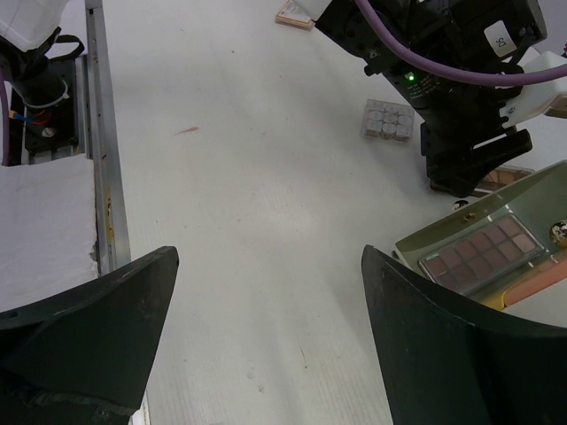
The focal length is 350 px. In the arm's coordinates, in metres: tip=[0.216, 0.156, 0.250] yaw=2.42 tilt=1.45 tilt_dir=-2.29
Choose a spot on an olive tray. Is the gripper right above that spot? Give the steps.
Olive tray: at (416, 242)
Going straight down, the gripper lands at: (275, 358)
Gap right in the picture ≈ 0.133 m
Gap up in the picture ≈ 0.089 m
Picture right, in the arm's axes = (cos(yaw), sin(yaw)) = (cos(2.42), sin(2.42)) = (-0.751, 0.661)
Picture up, in the arm's axes = (-sin(yaw), cos(yaw)) = (-0.661, -0.751)
Move = gap right × picture right + gap up × picture up = 0.133 × (-0.751, 0.661) + 0.089 × (-0.661, -0.751) = (-0.159, 0.021) m
Target = tip + move = (0.216, 0.156) + (-0.159, 0.021) = (0.057, 0.177) m
Length of the move = √((-0.159)² + 0.021²) = 0.160 m
Lined up (within 0.02 m)? 0.160 ≥ 0.02, so no
